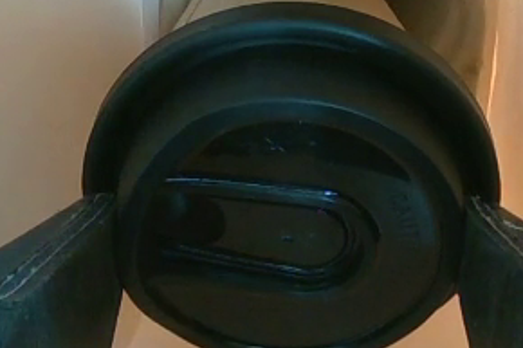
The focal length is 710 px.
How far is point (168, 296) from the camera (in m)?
0.13
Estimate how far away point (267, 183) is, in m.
0.12
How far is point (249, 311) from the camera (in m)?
0.14
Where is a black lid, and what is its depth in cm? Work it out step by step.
Location: (289, 154)
Opposite edges: (113, 94), (456, 266)
Size in the image = √((456 − 113)² + (266 − 94)²) = 384 px
Actual size ≈ 7.1 cm
Depth = focal length × actual size ÷ size in the image = 710 × 7.1 ÷ 384 = 13.1 cm
